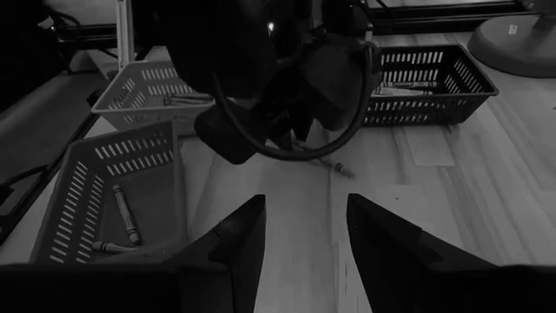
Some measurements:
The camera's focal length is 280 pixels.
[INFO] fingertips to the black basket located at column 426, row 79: 36.6 centimetres
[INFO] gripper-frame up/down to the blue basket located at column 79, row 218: 9.1 centimetres down
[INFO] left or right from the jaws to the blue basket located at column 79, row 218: left
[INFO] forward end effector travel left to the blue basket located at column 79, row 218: 13.1 centimetres
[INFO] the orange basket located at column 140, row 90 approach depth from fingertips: 32.6 centimetres
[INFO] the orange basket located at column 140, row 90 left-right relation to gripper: left
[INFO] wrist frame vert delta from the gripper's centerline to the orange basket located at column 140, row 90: 0.2 centimetres up
